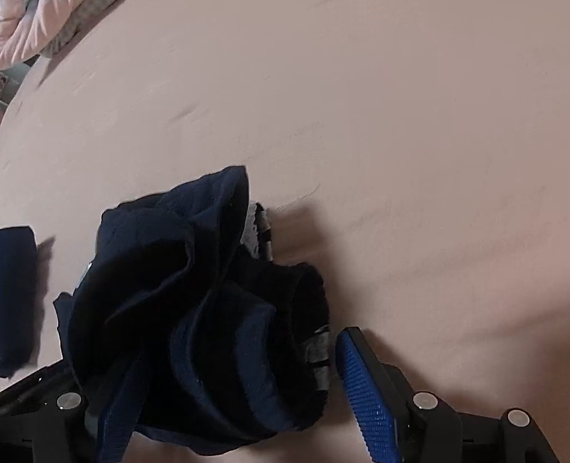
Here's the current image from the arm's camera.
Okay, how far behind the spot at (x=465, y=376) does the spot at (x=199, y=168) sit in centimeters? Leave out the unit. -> 11.1
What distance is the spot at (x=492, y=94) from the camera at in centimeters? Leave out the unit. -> 13.9
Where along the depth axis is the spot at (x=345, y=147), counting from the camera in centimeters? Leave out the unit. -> 17.0
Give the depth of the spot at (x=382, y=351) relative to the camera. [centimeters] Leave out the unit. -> 12.8
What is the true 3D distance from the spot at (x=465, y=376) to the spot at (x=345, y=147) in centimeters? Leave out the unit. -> 12.1
